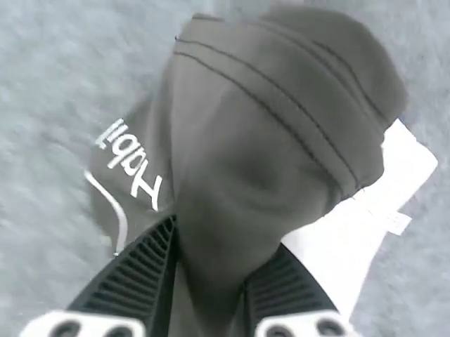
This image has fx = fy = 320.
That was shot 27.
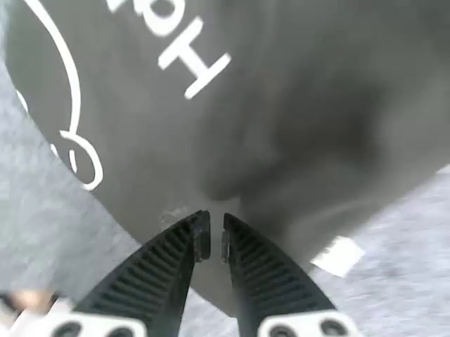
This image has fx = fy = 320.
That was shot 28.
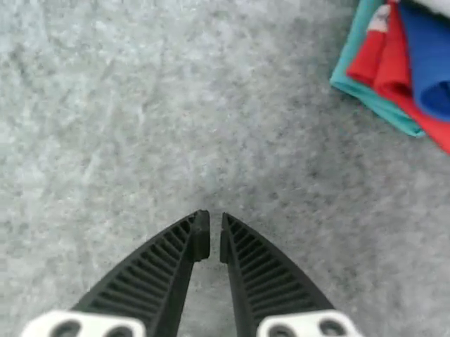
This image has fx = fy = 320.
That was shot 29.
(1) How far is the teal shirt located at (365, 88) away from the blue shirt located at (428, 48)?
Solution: About 3.3 cm
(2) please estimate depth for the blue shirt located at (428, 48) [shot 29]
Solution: About 9.5 cm
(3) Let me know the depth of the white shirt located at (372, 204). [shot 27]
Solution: About 19.1 cm
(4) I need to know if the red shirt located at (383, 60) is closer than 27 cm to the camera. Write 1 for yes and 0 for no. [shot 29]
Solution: 1
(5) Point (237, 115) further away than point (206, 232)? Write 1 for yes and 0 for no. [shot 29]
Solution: 1
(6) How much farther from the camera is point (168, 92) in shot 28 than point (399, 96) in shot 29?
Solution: 7.8 cm
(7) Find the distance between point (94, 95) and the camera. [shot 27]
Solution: About 24.4 cm
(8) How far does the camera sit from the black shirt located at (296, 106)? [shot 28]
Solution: About 19.4 cm
